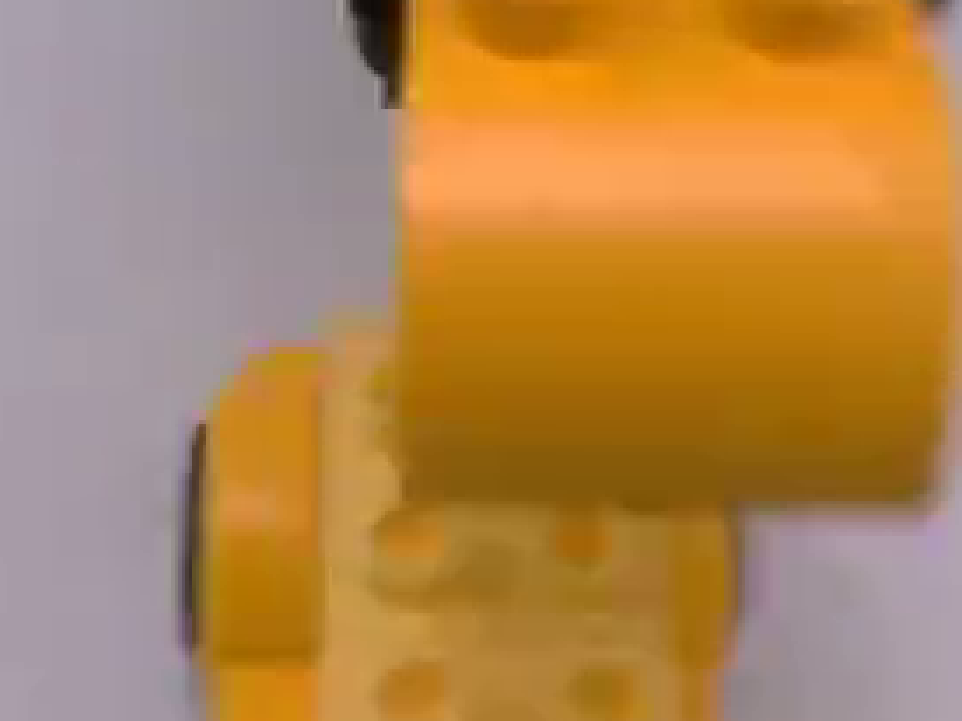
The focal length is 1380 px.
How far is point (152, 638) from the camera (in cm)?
16.3
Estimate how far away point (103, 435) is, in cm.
18.1
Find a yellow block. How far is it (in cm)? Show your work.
Position in the image: (680, 187)
Endpoints: (404, 141), (956, 141)
Apparent size = 956 - 404 = 552 px
True size ≈ 3.1 cm
Distance = focal length · true size / apparent size = 1380 · 3.1 / 552 = 7.8 cm
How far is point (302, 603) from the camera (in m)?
0.136
